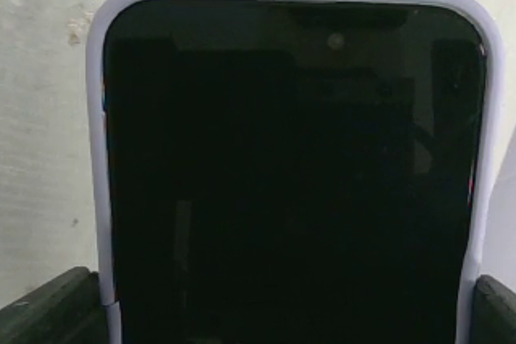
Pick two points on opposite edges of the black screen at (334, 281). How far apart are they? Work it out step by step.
Physical span: about 7.3 cm
Endpoints: (99, 281), (474, 281)
Apparent span = 474 - 99 = 375 px
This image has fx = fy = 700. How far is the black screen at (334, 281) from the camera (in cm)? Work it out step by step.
Distance from the camera = focal length * physical span / apparent span = 700 * 7.3 / 375 = 13.6 cm
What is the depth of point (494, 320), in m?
0.121
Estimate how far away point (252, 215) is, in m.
0.130
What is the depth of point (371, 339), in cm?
13.9
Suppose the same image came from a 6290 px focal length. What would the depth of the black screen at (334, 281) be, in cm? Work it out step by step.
Distance from the camera = focal length * physical span / apparent span = 6290 * 7.3 / 375 = 122.4 cm
